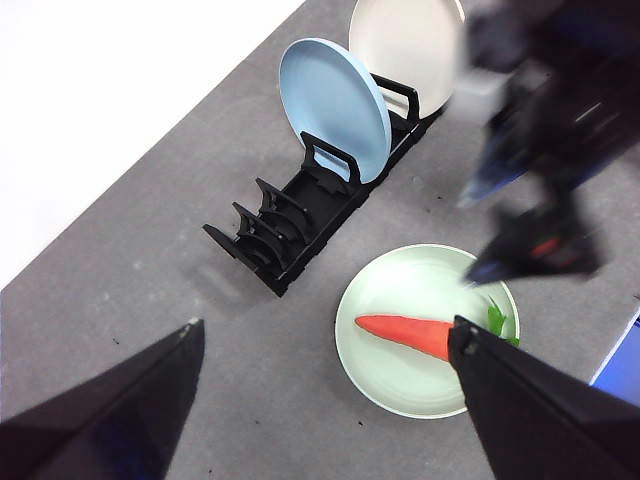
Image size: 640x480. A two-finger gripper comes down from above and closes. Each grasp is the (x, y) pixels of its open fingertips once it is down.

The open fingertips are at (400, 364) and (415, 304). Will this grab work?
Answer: Yes

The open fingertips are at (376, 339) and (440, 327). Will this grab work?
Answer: No

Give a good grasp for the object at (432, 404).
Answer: [[388, 361], [398, 303]]

